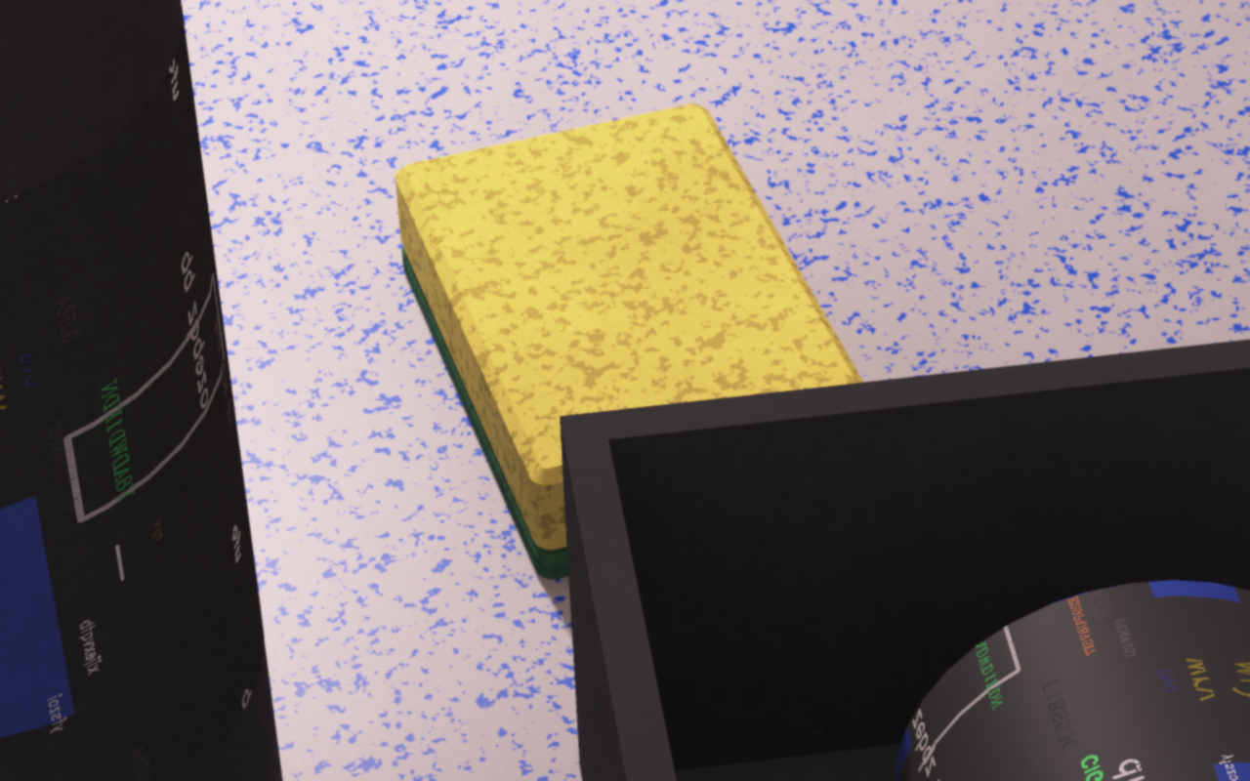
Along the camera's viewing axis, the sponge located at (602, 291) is 66 cm out.
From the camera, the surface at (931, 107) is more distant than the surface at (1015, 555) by 16 cm.
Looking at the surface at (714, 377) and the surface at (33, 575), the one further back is the surface at (714, 377).
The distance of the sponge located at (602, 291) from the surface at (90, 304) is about 18 cm.
